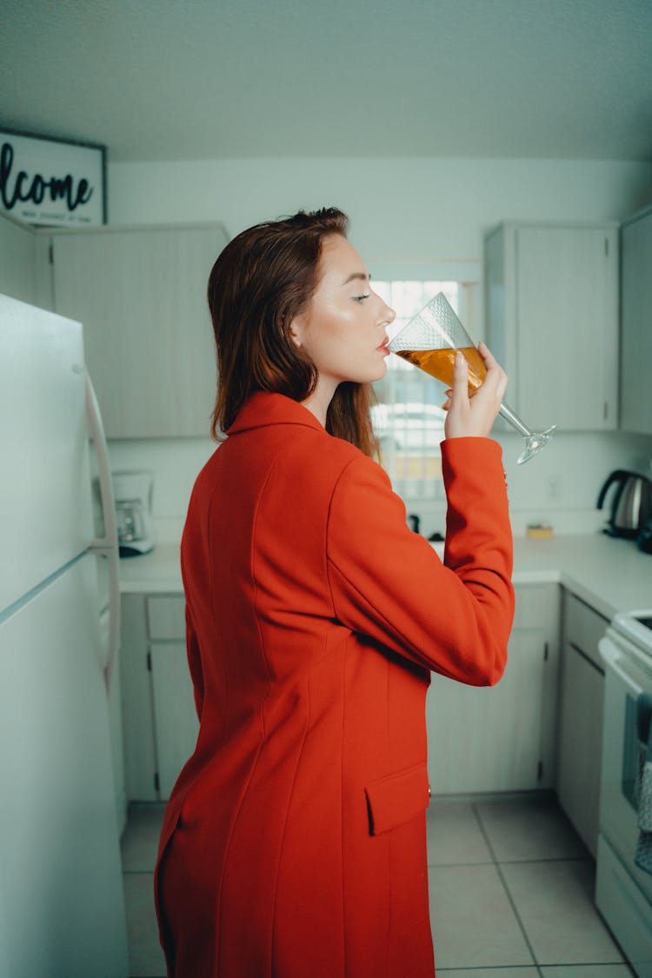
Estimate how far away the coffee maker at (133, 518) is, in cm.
254.7
